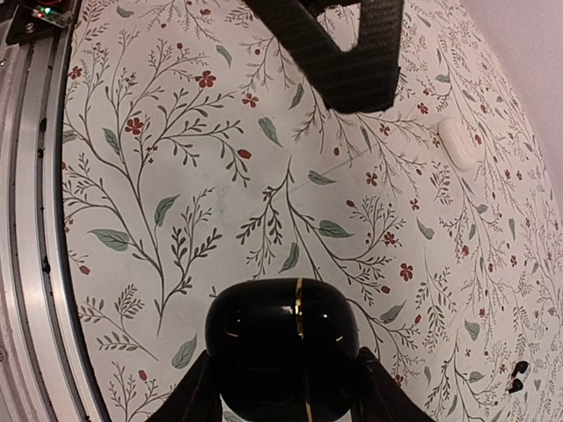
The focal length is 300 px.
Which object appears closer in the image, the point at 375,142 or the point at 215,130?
the point at 215,130

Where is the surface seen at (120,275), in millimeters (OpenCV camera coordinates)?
(-117, 48, 191)

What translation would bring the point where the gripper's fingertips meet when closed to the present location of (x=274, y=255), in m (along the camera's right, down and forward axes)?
(-0.008, -0.017, 0.134)

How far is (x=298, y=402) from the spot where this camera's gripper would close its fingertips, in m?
0.021

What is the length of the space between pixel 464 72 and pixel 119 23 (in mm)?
477

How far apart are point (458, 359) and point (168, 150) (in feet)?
1.139

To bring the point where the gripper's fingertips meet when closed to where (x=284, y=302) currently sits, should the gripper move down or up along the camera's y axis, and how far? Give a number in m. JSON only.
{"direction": "up", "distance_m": 0.029}

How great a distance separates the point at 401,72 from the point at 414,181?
147 millimetres

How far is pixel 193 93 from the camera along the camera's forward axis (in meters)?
0.241

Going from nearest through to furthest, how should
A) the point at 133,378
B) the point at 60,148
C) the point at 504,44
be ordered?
the point at 133,378, the point at 60,148, the point at 504,44

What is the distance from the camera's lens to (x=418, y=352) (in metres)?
0.242

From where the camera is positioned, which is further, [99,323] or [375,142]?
[375,142]

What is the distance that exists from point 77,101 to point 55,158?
55 millimetres

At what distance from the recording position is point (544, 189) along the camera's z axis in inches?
15.08

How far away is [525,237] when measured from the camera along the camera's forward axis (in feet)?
1.093

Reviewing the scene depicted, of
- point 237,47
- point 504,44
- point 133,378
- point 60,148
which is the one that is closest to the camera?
point 133,378

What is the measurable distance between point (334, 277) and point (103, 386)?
20.2 centimetres

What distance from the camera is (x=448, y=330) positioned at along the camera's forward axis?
258 mm

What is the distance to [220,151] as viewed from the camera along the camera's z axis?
236 millimetres

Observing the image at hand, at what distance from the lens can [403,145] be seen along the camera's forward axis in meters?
0.294

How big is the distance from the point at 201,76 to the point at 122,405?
281 mm

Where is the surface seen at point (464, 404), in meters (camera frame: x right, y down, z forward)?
(0.205, 0.220, 0.244)

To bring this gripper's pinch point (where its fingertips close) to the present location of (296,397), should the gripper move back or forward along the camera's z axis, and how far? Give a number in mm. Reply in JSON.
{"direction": "back", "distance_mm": 21}

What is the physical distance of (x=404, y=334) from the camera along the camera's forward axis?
0.243m

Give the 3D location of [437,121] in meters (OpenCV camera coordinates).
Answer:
(0.189, -0.107, 0.323)

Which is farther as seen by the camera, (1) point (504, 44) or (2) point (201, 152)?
(1) point (504, 44)

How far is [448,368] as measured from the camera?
248 millimetres
